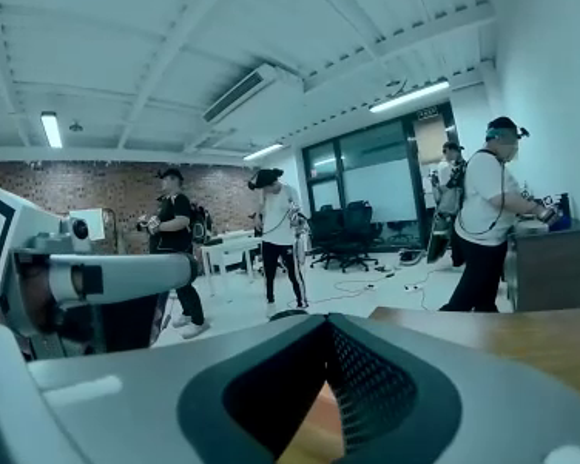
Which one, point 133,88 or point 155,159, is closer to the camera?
point 133,88

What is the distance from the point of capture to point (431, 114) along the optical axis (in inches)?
124.37

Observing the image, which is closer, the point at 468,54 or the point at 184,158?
the point at 468,54

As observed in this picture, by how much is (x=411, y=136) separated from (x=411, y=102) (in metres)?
0.601

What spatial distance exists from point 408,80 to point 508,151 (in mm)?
2601

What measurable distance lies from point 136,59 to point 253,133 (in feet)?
9.020

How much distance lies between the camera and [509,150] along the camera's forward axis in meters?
1.026

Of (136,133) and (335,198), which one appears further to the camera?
(335,198)

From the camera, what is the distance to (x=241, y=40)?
196.8 cm

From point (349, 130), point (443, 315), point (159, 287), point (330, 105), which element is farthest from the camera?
point (349, 130)

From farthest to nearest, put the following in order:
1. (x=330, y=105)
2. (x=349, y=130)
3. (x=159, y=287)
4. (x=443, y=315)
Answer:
(x=349, y=130) → (x=330, y=105) → (x=443, y=315) → (x=159, y=287)

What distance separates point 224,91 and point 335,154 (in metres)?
2.551

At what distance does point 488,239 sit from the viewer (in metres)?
1.126

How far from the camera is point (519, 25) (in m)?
0.792

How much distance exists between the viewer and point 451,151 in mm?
2191

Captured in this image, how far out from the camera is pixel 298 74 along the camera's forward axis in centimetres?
267.1

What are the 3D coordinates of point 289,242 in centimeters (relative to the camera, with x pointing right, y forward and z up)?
(-1.0, 243.6, -11.4)

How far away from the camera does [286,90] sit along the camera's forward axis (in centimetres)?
256.2

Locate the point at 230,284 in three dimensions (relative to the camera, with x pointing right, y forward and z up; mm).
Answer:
(-1002, 3927, -882)

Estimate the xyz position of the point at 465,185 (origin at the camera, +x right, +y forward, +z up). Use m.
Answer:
(1.117, 1.212, 0.279)

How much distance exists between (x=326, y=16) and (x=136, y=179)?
166.83 inches

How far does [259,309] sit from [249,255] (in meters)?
1.280

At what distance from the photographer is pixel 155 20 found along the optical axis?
1479 millimetres
